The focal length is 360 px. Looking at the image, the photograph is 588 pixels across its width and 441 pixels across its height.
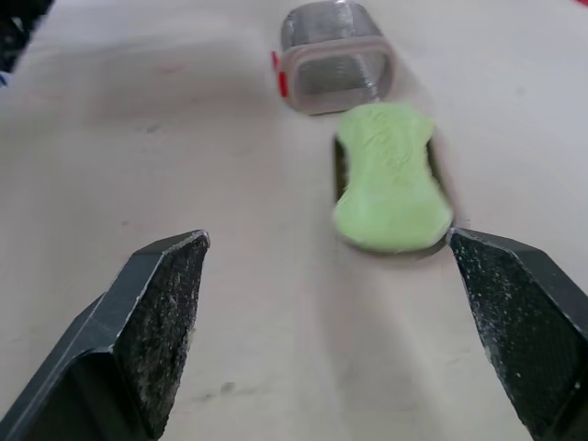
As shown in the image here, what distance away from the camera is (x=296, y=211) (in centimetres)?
18.4

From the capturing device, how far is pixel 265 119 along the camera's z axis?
0.772 ft

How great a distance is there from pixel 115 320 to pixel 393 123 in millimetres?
158

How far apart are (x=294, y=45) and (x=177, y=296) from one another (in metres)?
0.186

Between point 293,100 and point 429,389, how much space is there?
0.175 m

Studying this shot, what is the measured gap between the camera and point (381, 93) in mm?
240

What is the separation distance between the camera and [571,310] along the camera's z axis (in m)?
0.060

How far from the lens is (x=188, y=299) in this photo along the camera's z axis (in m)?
0.085

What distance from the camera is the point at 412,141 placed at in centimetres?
17.3

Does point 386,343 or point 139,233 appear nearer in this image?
point 386,343

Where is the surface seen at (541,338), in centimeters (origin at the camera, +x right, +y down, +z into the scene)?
(4.5, 2.2, 6.5)

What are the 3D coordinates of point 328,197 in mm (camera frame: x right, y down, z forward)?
(17, -13, 190)

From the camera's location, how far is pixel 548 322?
6.3 centimetres

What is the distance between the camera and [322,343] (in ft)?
0.463

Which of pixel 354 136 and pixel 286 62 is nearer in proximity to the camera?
pixel 354 136

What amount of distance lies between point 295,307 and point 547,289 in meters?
0.100

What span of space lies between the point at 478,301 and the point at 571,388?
0.030 meters

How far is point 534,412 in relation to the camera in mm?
67

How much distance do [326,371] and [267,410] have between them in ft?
0.083

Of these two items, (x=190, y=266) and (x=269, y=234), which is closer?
(x=190, y=266)

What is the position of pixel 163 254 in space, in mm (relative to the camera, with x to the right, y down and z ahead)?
(-27, 7, 74)

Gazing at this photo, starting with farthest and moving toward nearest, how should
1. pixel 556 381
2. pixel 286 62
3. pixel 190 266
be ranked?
1. pixel 286 62
2. pixel 190 266
3. pixel 556 381

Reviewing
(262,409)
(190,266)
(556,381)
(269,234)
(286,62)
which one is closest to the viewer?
(556,381)
